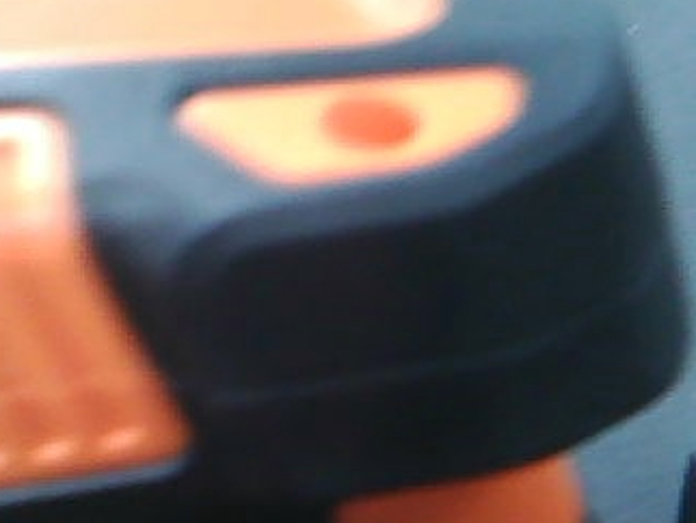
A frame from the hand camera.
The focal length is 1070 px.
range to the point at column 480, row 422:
62 mm
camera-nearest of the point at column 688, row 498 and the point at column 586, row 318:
the point at column 586, row 318
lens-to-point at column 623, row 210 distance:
62 mm
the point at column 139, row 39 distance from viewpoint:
62 mm
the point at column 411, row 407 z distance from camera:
60 mm
